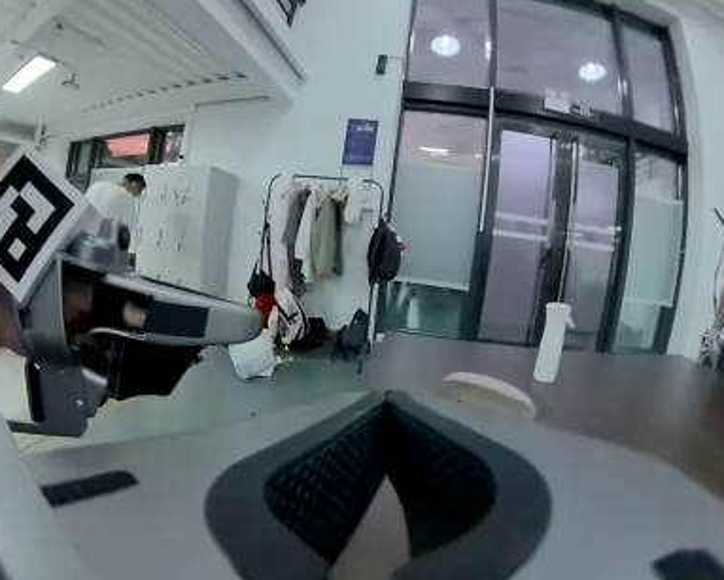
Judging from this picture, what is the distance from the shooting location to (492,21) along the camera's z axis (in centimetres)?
214.8

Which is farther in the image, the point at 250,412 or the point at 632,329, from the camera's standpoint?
the point at 632,329

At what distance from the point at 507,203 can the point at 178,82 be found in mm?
3999

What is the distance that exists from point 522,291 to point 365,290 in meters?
1.584

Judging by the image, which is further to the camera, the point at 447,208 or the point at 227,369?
the point at 447,208

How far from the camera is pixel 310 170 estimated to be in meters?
2.571

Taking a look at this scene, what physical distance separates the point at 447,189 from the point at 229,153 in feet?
7.592

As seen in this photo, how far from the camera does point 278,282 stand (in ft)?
8.007

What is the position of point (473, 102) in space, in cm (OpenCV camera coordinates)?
(107.8, -182.1, 232.1)

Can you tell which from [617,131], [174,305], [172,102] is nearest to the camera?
[174,305]

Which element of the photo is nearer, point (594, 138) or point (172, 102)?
point (594, 138)

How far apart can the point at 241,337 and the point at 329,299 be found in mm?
2461

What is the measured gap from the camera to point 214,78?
253.2 cm

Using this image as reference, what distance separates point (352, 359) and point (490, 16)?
3.872m

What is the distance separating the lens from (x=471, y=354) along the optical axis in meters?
0.783

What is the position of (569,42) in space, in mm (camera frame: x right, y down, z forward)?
(2278, -2701, 2000)

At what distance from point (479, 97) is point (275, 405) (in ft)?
10.348

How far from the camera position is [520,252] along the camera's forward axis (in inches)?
101.31

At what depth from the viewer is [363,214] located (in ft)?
8.006

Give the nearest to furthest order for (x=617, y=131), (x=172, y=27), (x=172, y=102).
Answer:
(x=172, y=27) → (x=617, y=131) → (x=172, y=102)

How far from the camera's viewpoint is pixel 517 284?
263.8 centimetres

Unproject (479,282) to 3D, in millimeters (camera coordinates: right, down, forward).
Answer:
(1155, -62, 2688)

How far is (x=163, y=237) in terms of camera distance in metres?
2.539
